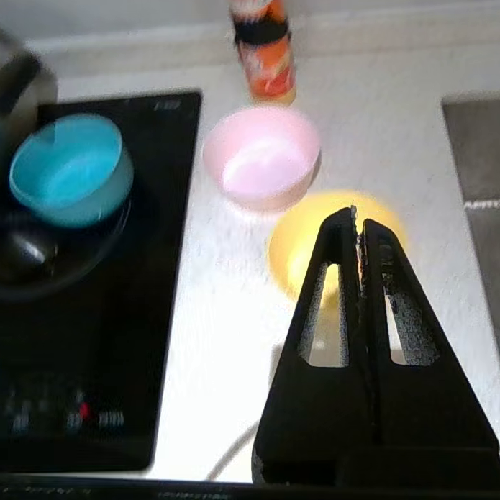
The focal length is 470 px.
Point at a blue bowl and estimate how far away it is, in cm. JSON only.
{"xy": [70, 170], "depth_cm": 50.5}
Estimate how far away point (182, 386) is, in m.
0.395
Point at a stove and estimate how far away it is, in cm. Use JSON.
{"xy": [26, 328], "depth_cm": 42.7}
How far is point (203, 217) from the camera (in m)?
0.473
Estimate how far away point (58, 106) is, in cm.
56.7
